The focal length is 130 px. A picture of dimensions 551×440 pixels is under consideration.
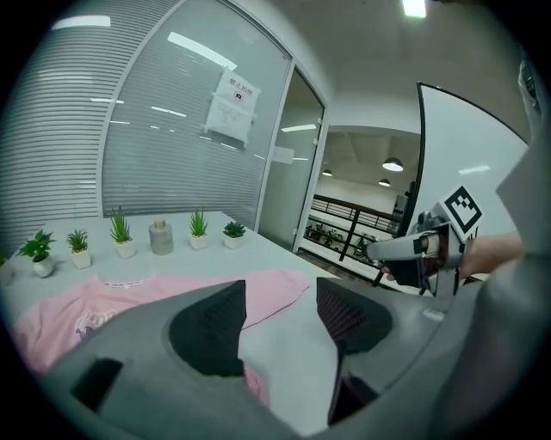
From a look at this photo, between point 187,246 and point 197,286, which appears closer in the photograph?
point 197,286

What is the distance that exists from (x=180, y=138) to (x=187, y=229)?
51.7cm

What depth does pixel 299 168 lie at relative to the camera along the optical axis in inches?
66.98

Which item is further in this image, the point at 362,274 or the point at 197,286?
the point at 362,274

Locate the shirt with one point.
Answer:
(95, 313)

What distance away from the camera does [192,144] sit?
61.1 centimetres

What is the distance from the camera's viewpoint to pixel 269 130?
3.256 feet

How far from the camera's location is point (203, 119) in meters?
0.598

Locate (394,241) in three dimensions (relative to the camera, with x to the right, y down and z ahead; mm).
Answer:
(156, 32, 141)

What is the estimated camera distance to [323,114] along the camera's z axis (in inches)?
63.98

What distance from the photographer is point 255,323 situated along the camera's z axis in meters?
0.192

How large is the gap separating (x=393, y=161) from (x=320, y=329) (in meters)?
3.656

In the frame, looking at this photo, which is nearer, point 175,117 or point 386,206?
point 175,117

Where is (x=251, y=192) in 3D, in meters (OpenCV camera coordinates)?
(-0.236, -0.210, 1.078)

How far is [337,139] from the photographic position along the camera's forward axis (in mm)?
3767

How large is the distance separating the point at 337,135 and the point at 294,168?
10.422 ft

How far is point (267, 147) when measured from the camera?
1036 mm

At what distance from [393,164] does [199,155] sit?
144.20 inches
